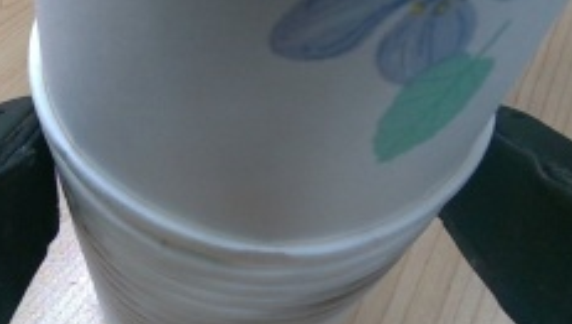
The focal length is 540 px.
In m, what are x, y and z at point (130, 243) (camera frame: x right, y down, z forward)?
(-0.021, 0.011, 0.070)

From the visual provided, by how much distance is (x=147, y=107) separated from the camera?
0.052 metres

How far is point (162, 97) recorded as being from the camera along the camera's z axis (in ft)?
0.165

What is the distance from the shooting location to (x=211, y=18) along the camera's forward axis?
4.2 cm

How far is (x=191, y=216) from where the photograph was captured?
6.2 centimetres

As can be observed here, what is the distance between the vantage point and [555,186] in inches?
3.17

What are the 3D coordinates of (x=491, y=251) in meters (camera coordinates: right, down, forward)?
(0.033, 0.015, 0.094)

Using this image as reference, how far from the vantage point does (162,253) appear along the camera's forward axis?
0.069m

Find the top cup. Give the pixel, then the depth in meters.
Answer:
(248, 25), 0.042 meters

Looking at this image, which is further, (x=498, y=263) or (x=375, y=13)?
(x=498, y=263)

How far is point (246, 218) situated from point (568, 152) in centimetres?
5.3

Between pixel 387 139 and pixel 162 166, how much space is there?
24 mm

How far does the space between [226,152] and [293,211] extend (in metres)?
0.012

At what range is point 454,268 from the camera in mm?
190

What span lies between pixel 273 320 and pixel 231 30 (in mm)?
55

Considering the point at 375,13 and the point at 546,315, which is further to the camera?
the point at 546,315

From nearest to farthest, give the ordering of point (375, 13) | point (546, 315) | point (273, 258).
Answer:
point (375, 13), point (273, 258), point (546, 315)

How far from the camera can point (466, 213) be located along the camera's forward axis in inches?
3.84
